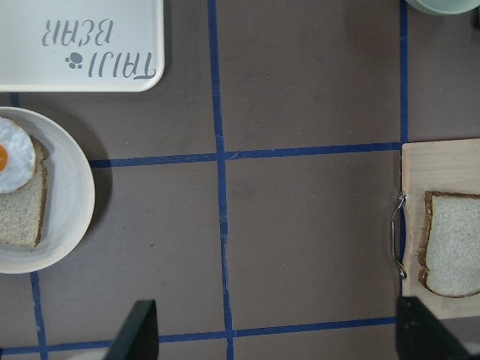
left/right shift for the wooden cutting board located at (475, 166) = Right: 11.1 inches
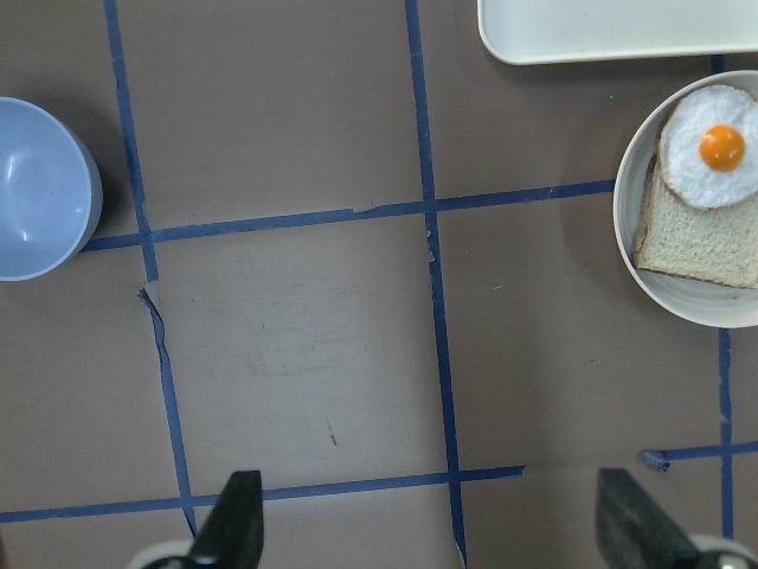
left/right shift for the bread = Right: 8.9 inches
